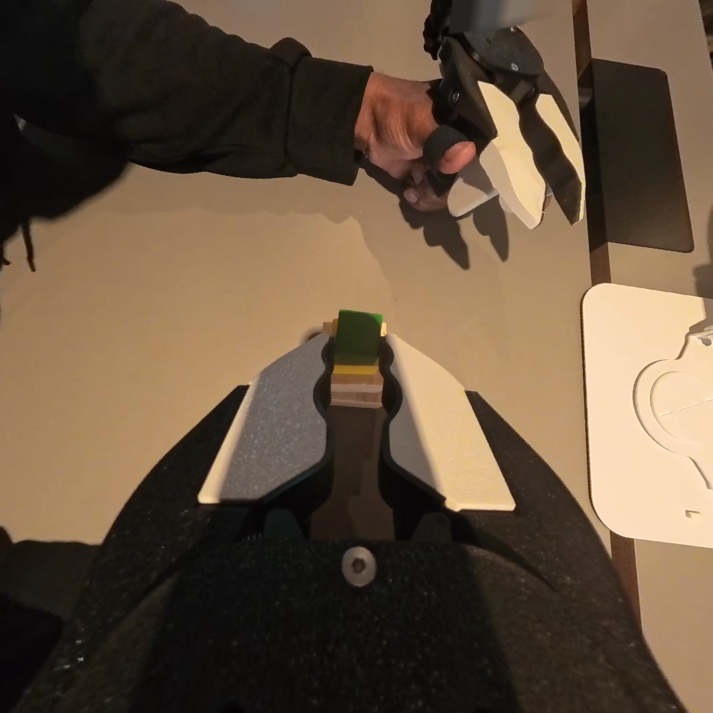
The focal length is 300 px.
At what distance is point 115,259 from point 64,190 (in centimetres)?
9.1

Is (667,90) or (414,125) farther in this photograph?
(667,90)

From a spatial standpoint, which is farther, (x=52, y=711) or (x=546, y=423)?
(x=546, y=423)

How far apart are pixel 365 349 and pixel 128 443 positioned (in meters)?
0.228

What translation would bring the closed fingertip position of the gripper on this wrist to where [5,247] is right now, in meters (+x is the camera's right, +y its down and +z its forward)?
(-0.315, -0.088, 0.126)

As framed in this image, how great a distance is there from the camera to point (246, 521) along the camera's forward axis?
60 millimetres

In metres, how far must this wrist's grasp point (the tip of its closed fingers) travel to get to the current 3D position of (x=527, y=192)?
0.139

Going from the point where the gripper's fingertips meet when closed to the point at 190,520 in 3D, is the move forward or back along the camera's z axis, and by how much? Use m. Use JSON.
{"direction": "back", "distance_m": 0.085}

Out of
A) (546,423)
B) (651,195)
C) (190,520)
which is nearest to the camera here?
(190,520)

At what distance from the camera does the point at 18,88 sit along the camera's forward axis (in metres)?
0.232

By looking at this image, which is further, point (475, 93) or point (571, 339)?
point (571, 339)

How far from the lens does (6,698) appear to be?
196mm

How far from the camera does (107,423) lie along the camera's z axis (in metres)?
0.242

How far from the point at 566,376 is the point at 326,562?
0.302 metres

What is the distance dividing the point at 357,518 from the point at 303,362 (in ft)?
0.607

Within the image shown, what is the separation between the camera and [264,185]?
0.988 feet

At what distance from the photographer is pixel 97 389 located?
24.8 cm

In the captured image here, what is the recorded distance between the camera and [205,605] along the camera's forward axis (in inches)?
1.73

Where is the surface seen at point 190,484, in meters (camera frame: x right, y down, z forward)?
(-0.036, 0.027, 0.064)

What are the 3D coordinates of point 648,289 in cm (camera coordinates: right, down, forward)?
(29.0, -6.6, 29.7)

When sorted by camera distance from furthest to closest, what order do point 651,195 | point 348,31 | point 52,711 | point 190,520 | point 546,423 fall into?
1. point 348,31
2. point 651,195
3. point 546,423
4. point 190,520
5. point 52,711

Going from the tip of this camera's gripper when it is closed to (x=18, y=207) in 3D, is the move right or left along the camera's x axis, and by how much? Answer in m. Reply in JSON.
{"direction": "left", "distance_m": 0.315}

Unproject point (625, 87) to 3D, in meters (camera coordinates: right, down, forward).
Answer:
(0.325, -0.325, 0.361)

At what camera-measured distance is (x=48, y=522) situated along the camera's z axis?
0.224 meters

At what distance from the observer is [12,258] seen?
0.878ft

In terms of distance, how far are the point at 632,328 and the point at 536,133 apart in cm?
20.6

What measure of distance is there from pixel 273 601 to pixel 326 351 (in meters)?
0.081
